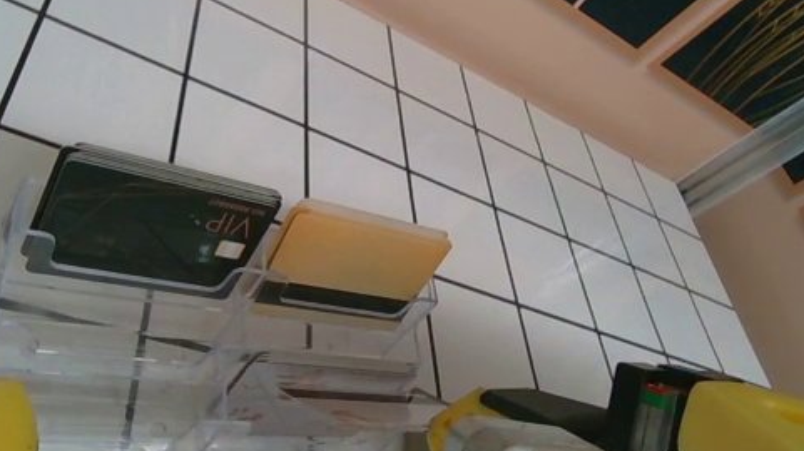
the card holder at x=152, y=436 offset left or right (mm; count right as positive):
-95
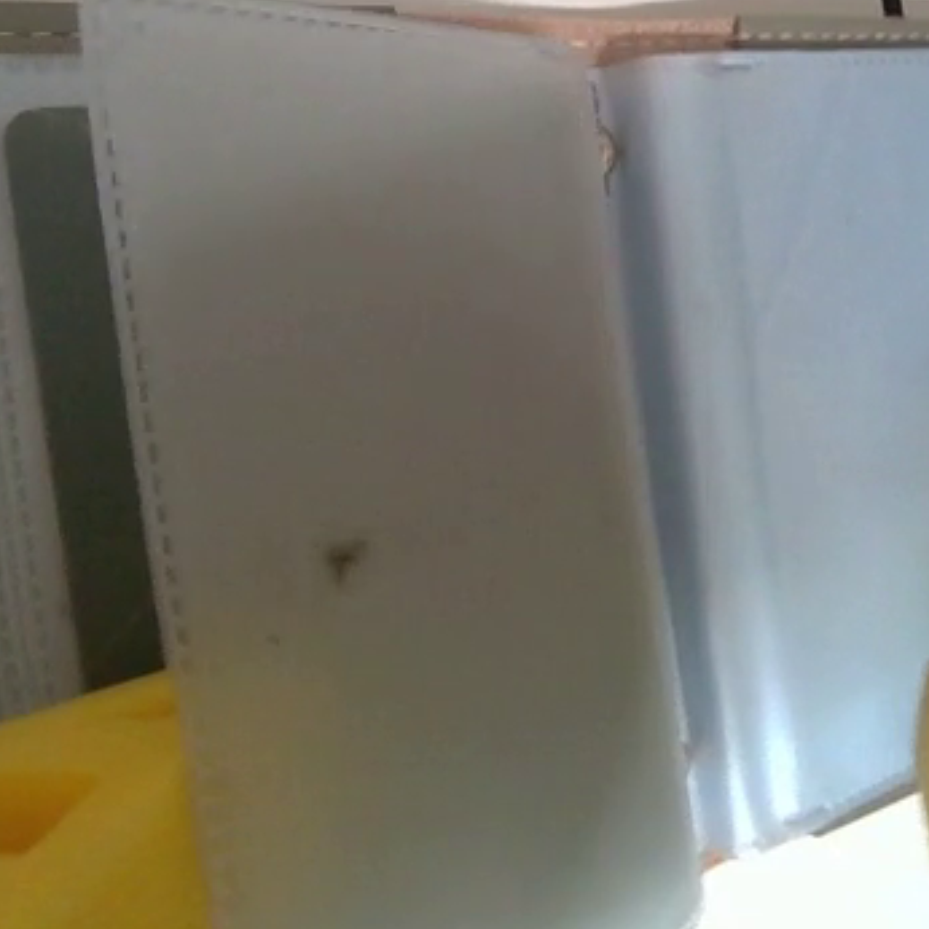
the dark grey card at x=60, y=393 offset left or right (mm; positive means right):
-47
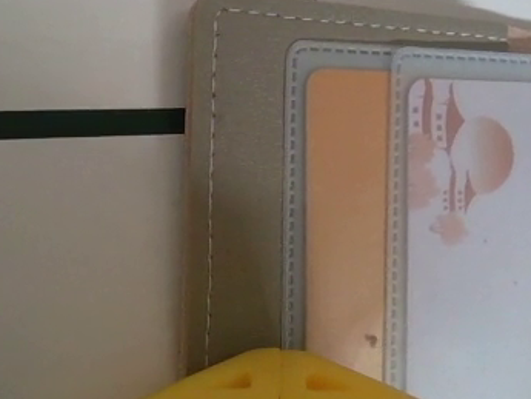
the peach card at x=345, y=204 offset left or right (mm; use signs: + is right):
10
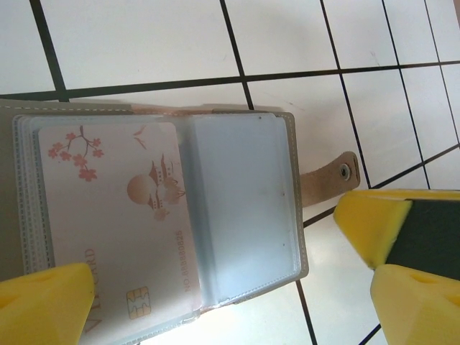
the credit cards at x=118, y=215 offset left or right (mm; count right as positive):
-47
